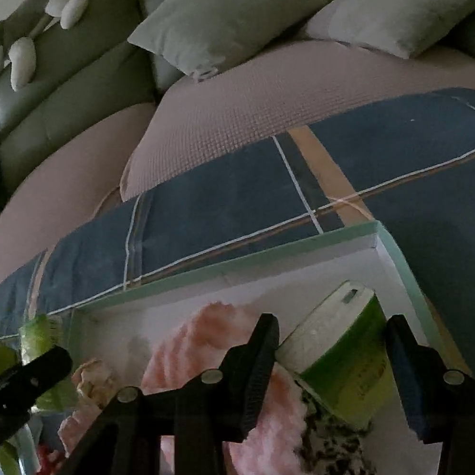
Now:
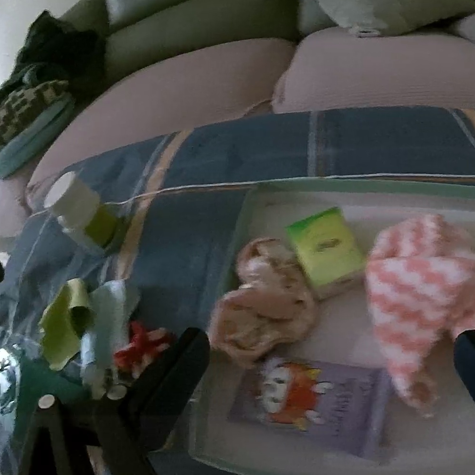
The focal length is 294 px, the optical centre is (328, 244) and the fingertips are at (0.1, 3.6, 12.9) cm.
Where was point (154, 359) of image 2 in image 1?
out of view
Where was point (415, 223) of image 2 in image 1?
[180, 329]
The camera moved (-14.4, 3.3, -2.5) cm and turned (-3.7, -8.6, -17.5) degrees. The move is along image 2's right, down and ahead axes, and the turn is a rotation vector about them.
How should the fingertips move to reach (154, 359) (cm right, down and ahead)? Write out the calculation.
Same point in image 1: out of view, so can't triangulate
Estimated depth ≈ 18.3 cm
Right of the camera ≈ -13.2 cm
Down from the camera ≈ 8.8 cm
Offset = (right, down, depth) - fingertips = (-13.2, 8.8, 18.3) - (0.1, 3.6, 12.9) = (-13.3, 5.2, 5.4) cm
Would closing now pinch that exact spot? no
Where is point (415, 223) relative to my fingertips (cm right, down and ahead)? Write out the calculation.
Same point in image 1: (180, 329)
Lens distortion: too large to triangulate
Estimated depth ≈ 21.5 cm
Right of the camera ≈ 6.6 cm
Down from the camera ≈ -1.6 cm
Offset = (right, down, depth) - fingertips = (6.6, -1.6, 21.5) - (0.1, 3.6, 12.9) = (6.5, -5.2, 8.6) cm
Would closing now pinch that exact spot? no
